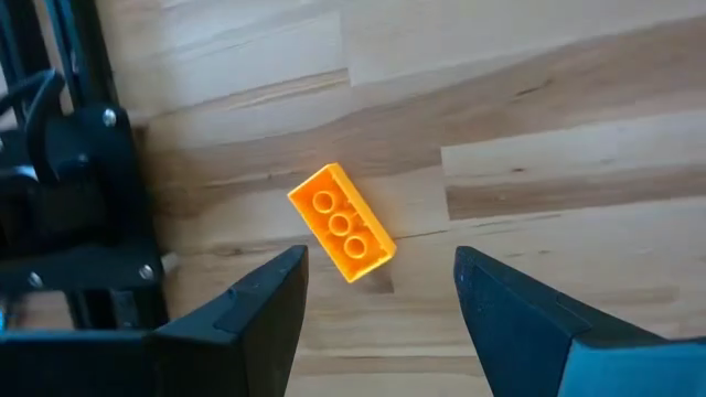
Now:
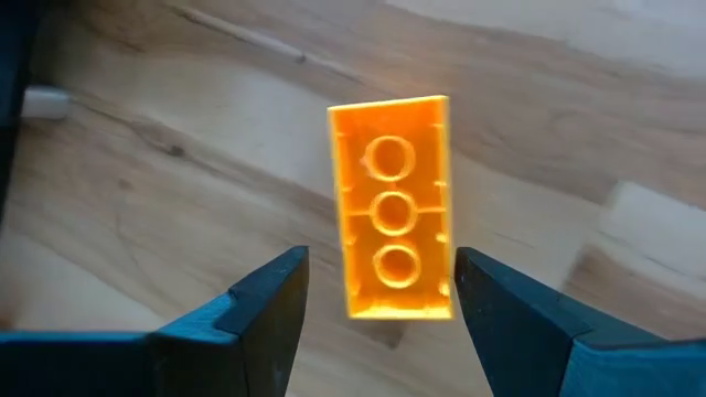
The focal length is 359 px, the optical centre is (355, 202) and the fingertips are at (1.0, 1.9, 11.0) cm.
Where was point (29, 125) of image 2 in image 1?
[167, 277]
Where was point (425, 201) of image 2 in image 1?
[350, 212]
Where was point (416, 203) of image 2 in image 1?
[346, 215]
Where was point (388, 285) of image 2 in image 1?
[357, 257]
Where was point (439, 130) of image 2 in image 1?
[336, 179]
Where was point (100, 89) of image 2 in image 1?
[187, 242]
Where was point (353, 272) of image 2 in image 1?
[335, 259]
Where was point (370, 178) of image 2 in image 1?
[321, 214]
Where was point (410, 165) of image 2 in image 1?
[334, 200]
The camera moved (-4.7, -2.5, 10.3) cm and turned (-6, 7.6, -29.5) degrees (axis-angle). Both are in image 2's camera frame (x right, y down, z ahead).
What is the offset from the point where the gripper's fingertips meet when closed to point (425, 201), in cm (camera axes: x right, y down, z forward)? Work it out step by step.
Match in image 1: (350, 212)
Lens distortion: small
With the camera's turn undone = (350, 212) rotated by (6, -7.6, 29.5) degrees = (309, 160)
Disparity in x = 309 − 425 = -116 px
Pixels from centre = 309 − 355 = -46 px
Depth = (focal length × move right − pixels from centre × move ahead) ÷ disparity = (359 × (-4.7) − (-46) × 10.3) ÷ (-116) = (-1687.3 − (-473.8)) ÷ (-116) = -1213.5 ÷ (-116) = 10.5 cm
Right of the camera = (x − centre x) × depth ÷ focal length = (425 − 355) × 10.5 ÷ 359 = 2.0 cm
Down from the camera = (y − centre y) × depth ÷ focal length = (201 − 202) × 10.5 ÷ 359 = 0.0 cm
Offset = (right, down, depth) − fingertips = (2.0, 0.0, 10.5) − (1.0, 1.9, 11.0) = (1.0, -1.9, -0.5) cm
Between the fingers? no
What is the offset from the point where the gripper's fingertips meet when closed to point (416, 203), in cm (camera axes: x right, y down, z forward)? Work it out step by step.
Match in image 1: (346, 215)
Lens distortion: small
With the camera's turn undone = (346, 215) rotated by (6, -7.6, 29.5) degrees = (304, 161)
Disparity in x = 304 − 416 = -112 px
Pixels from centre = 304 − 355 = -51 px
Depth = (focal length × move right − pixels from centre × move ahead) ÷ disparity = (359 × (-4.7) − (-51) × 10.3) ÷ (-112) = (-1687.3 − (-525.3)) ÷ (-112) = -1162 ÷ (-112) = 10.4 cm
Right of the camera = (x − centre x) × depth ÷ focal length = (416 − 355) × 10.4 ÷ 359 = 1.8 cm
Down from the camera = (y − centre y) × depth ÷ focal length = (203 − 202) × 10.4 ÷ 359 = 0.0 cm
Offset = (right, down, depth) − fingertips = (1.8, 0.0, 10.4) − (1.0, 1.9, 11.0) = (0.8, -1.9, -0.6) cm
Between the fingers? no
